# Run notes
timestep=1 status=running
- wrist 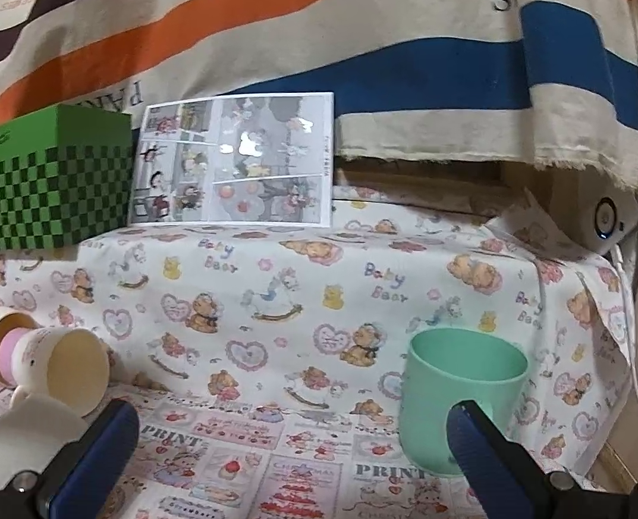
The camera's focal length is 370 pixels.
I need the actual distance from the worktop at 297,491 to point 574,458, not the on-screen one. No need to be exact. 30 centimeters.
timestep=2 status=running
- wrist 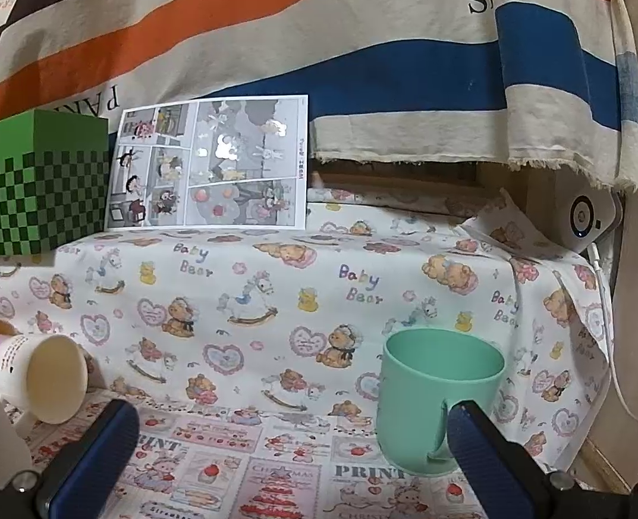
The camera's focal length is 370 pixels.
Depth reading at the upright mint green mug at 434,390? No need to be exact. 20 centimeters.
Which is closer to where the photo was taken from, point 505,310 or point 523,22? Point 523,22.
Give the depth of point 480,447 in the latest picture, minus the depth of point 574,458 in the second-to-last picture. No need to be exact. -19 centimeters.
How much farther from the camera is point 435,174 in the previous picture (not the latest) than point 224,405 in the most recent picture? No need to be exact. 9 centimeters.
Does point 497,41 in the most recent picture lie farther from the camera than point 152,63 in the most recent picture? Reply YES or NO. NO.
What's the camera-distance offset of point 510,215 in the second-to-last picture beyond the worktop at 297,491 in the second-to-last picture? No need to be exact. 14 centimeters.
